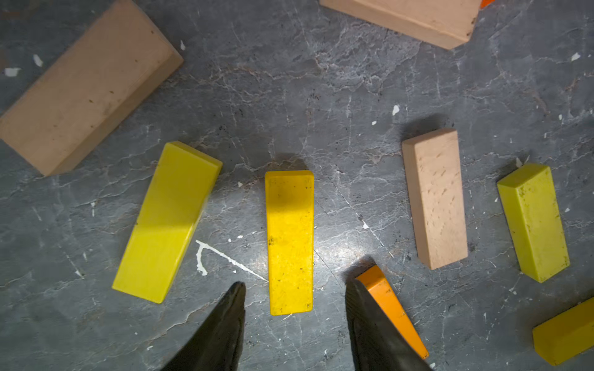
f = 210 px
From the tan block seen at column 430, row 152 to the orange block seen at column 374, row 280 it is 88 millimetres.
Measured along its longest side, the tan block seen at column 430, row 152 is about 89 millimetres.
